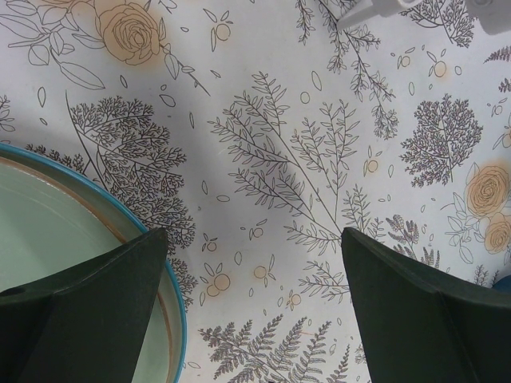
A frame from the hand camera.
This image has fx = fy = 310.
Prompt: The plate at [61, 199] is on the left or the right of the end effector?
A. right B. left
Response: B.

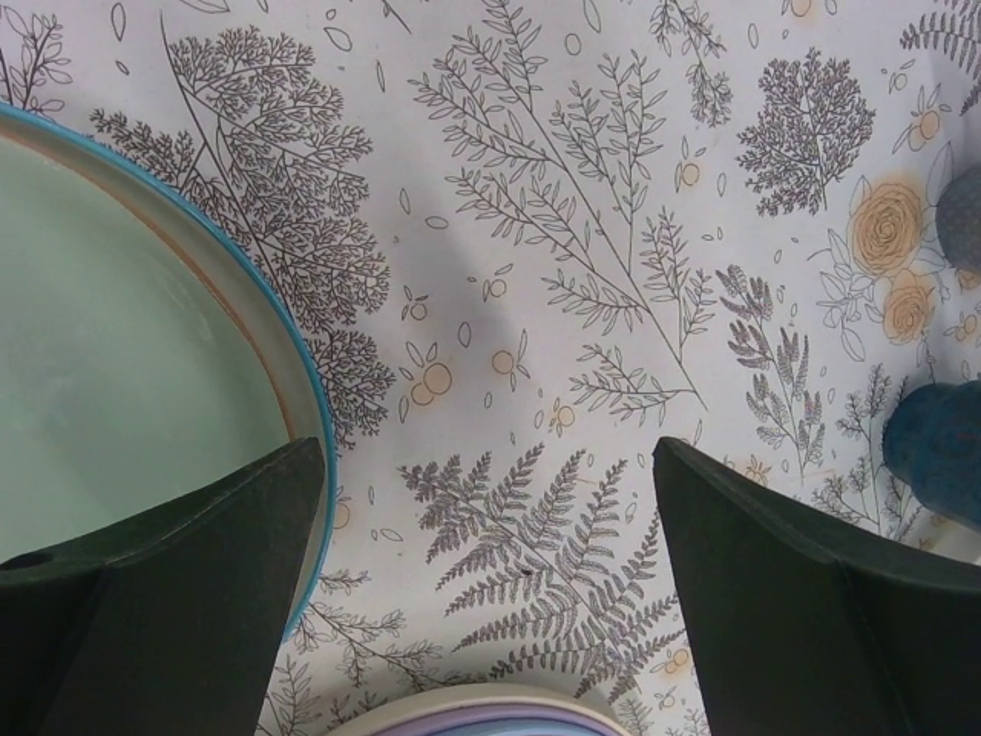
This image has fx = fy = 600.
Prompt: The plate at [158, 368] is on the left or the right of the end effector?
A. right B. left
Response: B.

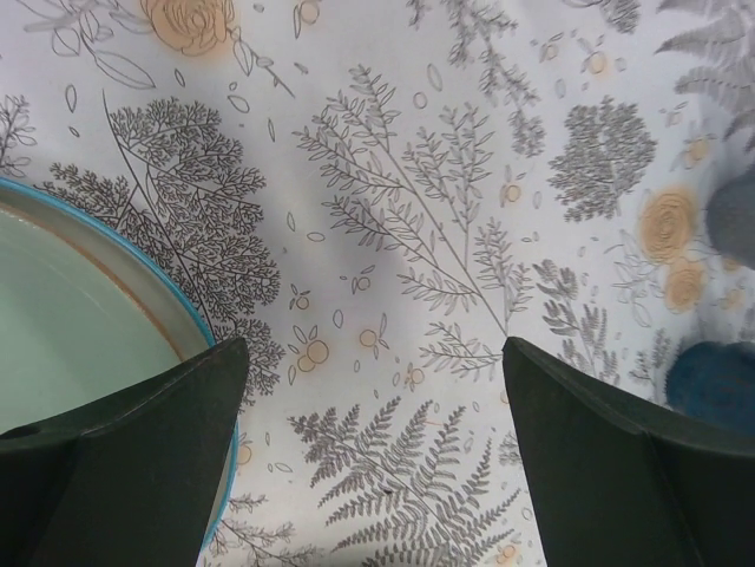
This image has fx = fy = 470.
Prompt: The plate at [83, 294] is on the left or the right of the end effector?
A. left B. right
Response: A.

